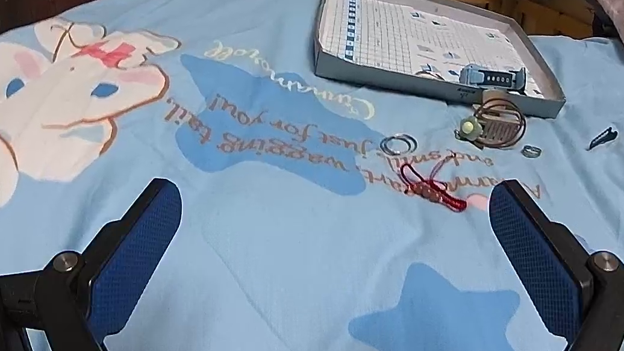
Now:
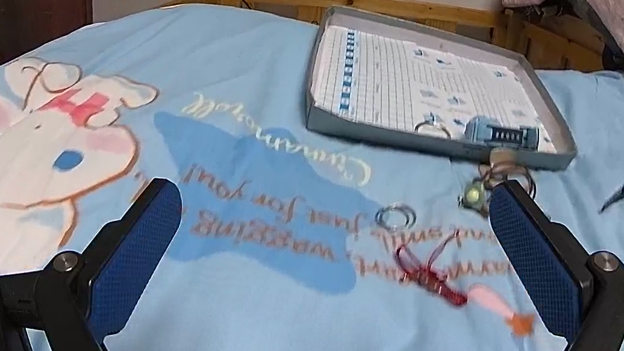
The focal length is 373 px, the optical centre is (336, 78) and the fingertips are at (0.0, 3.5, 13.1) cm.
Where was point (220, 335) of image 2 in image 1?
[246, 226]
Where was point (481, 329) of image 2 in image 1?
[481, 228]
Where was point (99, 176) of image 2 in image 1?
[134, 101]
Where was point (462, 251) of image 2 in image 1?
[460, 169]
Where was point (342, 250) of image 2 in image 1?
[352, 164]
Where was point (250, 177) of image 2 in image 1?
[267, 108]
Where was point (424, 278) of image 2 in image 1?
[427, 189]
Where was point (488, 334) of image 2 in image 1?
[488, 232]
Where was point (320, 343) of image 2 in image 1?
[336, 233]
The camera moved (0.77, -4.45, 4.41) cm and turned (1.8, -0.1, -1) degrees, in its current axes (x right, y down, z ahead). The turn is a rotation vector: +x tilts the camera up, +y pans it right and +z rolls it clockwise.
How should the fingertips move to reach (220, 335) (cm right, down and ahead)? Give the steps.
Match in image 1: (246, 226)
Lens distortion: too large to triangulate
Depth ≈ 15.8 cm
Right of the camera ≈ -6.2 cm
Down from the camera ≈ 13.8 cm
Offset = (right, down, depth) − fingertips = (-6.2, 13.8, 15.8) − (0.0, 3.5, 13.1) = (-6.2, 10.3, 2.7) cm
Between the fingers? no
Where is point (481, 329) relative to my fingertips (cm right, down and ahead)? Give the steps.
Match in image 1: (481, 228)
Lens distortion: too large to triangulate
Depth ≈ 18.1 cm
Right of the camera ≈ 9.1 cm
Down from the camera ≈ 15.8 cm
Offset = (right, down, depth) − fingertips = (9.1, 15.8, 18.1) − (0.0, 3.5, 13.1) = (9.1, 12.3, 5.0) cm
Between the fingers? no
